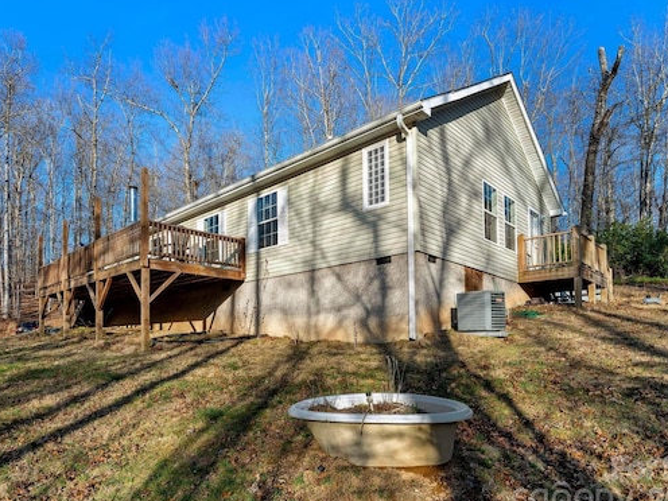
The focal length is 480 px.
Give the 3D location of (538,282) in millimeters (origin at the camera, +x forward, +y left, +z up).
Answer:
(14671, -6087, -942)

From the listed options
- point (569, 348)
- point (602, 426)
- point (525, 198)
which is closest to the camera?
point (602, 426)

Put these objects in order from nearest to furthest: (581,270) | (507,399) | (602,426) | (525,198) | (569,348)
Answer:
(602,426), (507,399), (569,348), (581,270), (525,198)

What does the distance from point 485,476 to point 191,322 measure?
1215 centimetres

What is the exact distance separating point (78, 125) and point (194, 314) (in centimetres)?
1891

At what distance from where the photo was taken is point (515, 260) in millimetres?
14392

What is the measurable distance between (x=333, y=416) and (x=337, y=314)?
657 centimetres

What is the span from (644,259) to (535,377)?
1696cm

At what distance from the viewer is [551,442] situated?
17.2ft

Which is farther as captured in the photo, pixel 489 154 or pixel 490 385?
pixel 489 154

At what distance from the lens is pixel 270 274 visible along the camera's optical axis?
12.8m

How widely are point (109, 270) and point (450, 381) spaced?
9.09 metres

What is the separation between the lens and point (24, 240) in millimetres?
35273

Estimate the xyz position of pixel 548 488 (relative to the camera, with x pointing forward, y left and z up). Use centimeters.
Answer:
(438, -190, -211)

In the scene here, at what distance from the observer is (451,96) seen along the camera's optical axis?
35.7 feet

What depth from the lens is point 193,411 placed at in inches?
262

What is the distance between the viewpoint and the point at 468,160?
12.2 m

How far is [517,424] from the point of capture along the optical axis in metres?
5.71

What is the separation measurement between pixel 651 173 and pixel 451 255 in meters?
23.3

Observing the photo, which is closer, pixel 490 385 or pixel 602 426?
pixel 602 426

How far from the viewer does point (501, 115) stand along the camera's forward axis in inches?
565

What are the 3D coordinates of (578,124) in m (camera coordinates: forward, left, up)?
(30.17, -15.00, 7.74)

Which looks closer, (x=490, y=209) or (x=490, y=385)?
(x=490, y=385)
